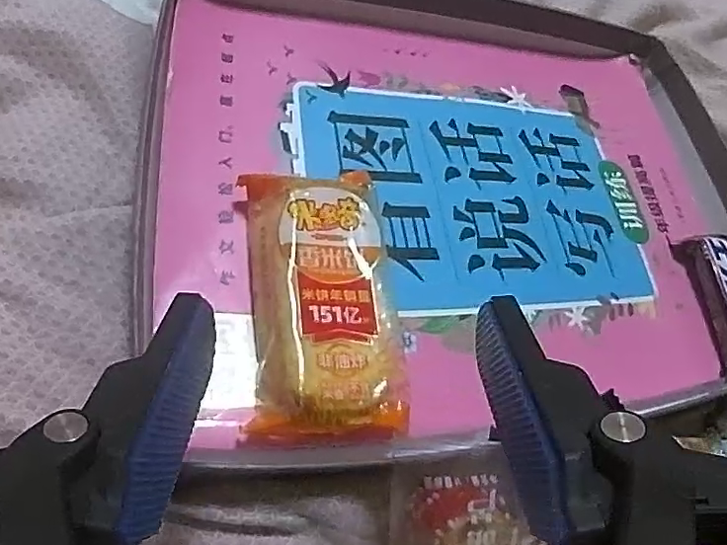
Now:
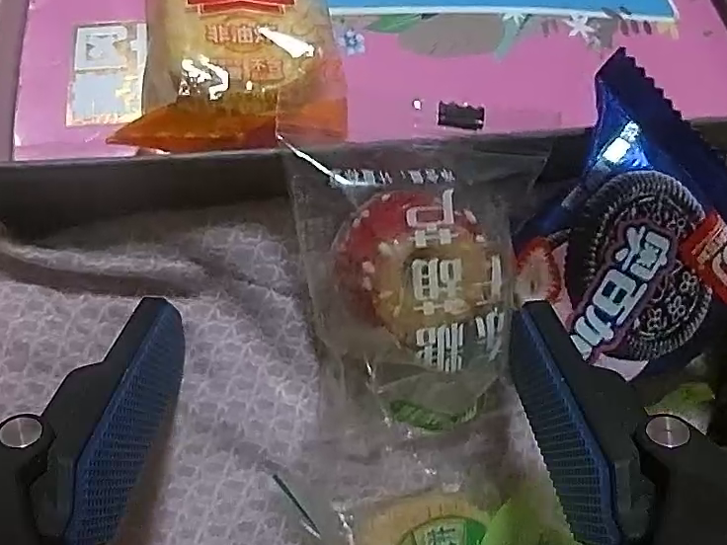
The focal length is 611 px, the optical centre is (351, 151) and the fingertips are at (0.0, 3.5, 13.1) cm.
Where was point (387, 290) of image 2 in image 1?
out of view
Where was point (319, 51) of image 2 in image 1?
[395, 376]
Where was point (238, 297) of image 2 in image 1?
[328, 538]
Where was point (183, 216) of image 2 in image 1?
[295, 486]
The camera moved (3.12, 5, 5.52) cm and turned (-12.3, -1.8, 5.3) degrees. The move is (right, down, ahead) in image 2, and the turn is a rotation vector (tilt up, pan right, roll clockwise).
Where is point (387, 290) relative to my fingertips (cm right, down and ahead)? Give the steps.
Same point in image 1: out of view, so can't triangulate
Depth by eye ≈ 10.6 cm
Right of the camera = (x − centre x) × depth / focal length = (387 − 351) × 10.6 / 611 = 0.6 cm
Down from the camera = (y − centre y) × depth / focal length = (290 − 151) × 10.6 / 611 = 2.4 cm
From the fingertips = (right, down, depth) − fingertips = (0.6, 2.4, 10.6) − (0.0, 3.5, 13.1) = (0.6, -1.1, -2.5) cm
Between the fingers? maybe
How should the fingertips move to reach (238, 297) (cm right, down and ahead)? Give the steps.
Same point in image 1: (328, 538)
Lens distortion: large, but it mostly cancels out here
Without the rotation = (328, 538) rotated by (12.3, 1.8, -5.3) degrees = (375, 374)
Disparity in x = 375 − 238 = 137 px
Pixels from centre = 375 − 351 = 24 px
Depth = (focal length × move right − pixels from centre × move ahead) / disparity = (611 × 3.12 − 24 × 5.52) / 137 = (1906.32 − 132.48) / 137 = 1773.84 / 137 = 12.9 cm
Right of the camera = (x − centre x) × depth / focal length = (238 − 351) × 12.9 / 611 = -2.4 cm
Down from the camera = (y − centre y) × depth / focal length = (297 − 151) × 12.9 / 611 = 3.1 cm
From the fingertips = (right, down, depth) − fingertips = (-2.4, 3.1, 12.9) − (0.0, 3.5, 13.1) = (-2.4, -0.4, -0.2) cm
Between the fingers? maybe
